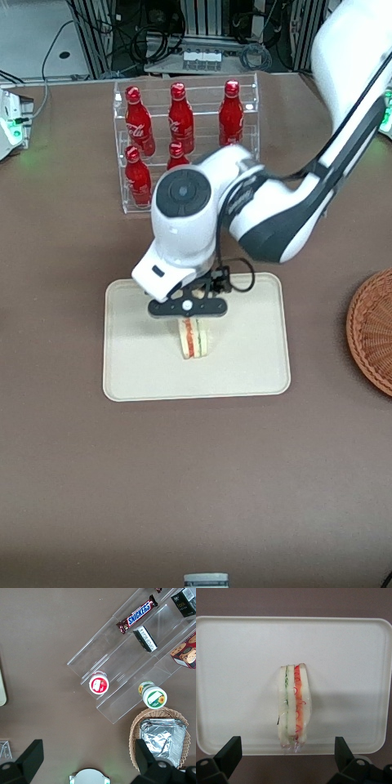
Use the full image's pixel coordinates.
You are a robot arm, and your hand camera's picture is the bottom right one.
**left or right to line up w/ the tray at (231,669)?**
left

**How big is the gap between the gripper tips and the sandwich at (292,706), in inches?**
3 inches

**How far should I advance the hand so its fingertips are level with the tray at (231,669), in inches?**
6 inches

